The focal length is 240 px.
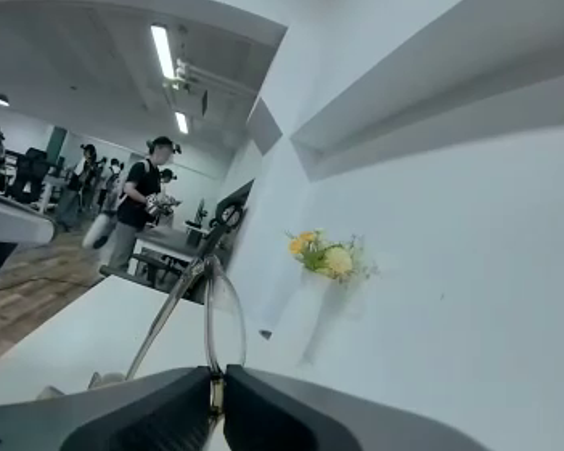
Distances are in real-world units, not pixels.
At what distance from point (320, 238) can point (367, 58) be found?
470mm

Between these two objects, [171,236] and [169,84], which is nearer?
[171,236]

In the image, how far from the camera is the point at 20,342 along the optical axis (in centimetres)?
20.3

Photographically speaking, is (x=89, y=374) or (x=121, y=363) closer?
(x=89, y=374)

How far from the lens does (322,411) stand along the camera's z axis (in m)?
0.062

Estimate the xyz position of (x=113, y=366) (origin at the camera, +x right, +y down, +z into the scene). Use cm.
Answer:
(-25.7, 22.3, 28.0)

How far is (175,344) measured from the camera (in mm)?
431

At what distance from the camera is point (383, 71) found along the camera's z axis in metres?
0.528

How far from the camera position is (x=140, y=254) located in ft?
4.793

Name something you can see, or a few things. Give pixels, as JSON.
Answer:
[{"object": "glasses", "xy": [217, 299]}]

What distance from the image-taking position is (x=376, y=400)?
0.384 m

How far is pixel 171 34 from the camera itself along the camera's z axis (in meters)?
2.381

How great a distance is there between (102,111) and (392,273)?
5.415 metres

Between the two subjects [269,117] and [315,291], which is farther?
[269,117]

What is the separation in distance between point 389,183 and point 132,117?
491.6 cm

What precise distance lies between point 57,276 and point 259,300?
2.168 meters

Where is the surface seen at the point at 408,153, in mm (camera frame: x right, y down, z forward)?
(311, -176, 580)

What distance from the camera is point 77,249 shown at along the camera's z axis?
8.533 feet
